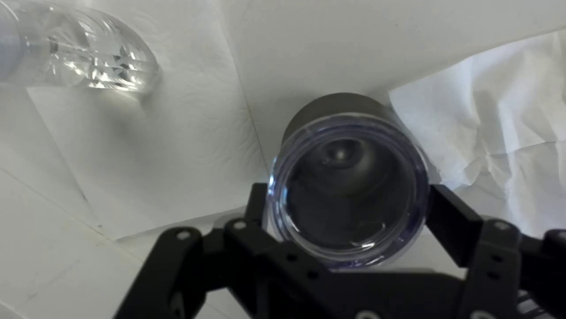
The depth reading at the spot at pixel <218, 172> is 29 cm.
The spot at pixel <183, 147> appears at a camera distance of 29 cm.
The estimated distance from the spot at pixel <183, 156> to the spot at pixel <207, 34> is 11 cm.
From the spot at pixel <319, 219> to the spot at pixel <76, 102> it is 25 cm.
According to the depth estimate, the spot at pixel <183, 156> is 29 cm from the camera.
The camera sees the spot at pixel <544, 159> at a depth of 26 cm.
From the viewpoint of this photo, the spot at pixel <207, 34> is 26 cm away.
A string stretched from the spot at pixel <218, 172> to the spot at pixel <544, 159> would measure 27 cm.
